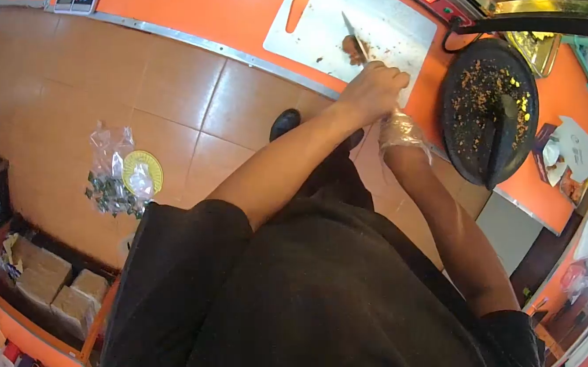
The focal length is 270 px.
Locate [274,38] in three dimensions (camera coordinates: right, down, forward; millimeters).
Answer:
(-39, -253, 422)

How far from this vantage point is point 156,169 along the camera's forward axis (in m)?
1.291

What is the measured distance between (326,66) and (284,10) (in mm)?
131

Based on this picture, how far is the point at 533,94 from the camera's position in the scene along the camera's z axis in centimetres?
45.6

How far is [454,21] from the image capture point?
0.381 meters

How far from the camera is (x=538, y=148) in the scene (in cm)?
53.1

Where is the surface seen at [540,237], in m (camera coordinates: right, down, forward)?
(1.294, 0.285, 0.957)

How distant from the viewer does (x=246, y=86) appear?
1.194 m

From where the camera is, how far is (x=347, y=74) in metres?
0.462

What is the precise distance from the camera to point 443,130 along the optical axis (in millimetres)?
472

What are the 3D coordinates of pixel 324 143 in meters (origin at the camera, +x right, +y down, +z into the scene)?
(0.042, -0.057, 0.376)

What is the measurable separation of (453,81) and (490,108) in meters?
0.135

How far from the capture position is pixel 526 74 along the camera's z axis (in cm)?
44.1

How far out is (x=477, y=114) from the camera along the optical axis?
1.591ft
